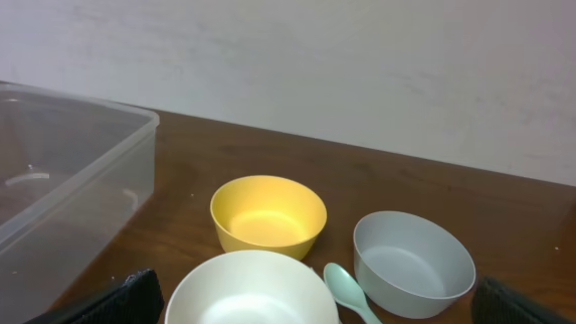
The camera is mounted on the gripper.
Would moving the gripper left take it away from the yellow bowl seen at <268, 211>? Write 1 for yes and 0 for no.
0
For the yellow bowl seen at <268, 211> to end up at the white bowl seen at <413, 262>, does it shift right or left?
right
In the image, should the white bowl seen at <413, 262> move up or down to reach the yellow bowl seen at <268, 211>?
up
